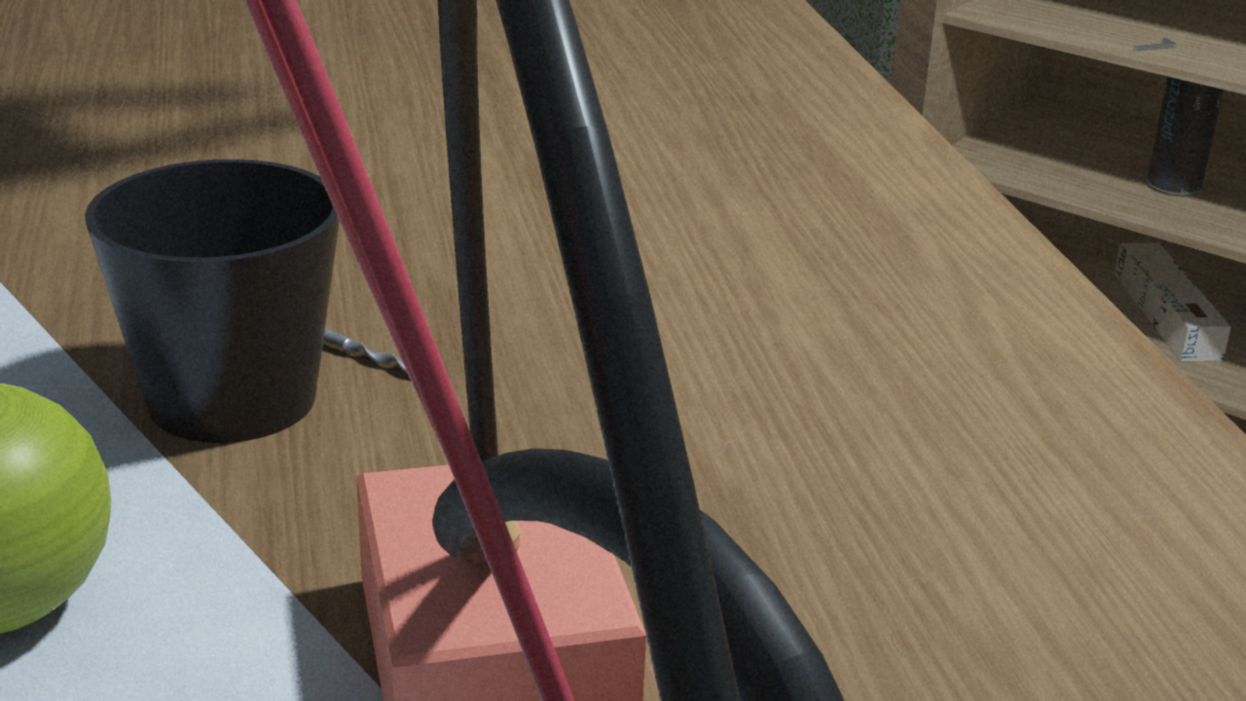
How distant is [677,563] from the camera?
153mm

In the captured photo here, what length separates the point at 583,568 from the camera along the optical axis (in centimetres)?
47.0

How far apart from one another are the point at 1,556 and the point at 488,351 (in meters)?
0.155

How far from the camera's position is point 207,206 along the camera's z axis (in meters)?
0.624

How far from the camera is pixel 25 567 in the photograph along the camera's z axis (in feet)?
1.539

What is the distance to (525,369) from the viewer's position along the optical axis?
0.650m

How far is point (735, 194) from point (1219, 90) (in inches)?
37.68

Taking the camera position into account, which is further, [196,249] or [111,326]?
[111,326]

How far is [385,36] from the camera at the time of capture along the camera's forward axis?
993 mm

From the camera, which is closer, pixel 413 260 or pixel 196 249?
pixel 196 249

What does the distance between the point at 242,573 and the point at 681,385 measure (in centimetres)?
19.1

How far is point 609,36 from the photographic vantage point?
3.305 ft

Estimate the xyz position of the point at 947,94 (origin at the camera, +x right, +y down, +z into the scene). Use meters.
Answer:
(0.327, -0.258, 1.695)

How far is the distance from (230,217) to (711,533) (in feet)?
1.520

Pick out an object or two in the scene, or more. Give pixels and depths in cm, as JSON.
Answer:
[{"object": "cup", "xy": [225, 313], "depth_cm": 56.2}]

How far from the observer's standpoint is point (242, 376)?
0.580 m

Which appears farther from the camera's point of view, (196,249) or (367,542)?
(196,249)

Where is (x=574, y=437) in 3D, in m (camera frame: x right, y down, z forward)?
(-0.017, 0.031, 0.608)
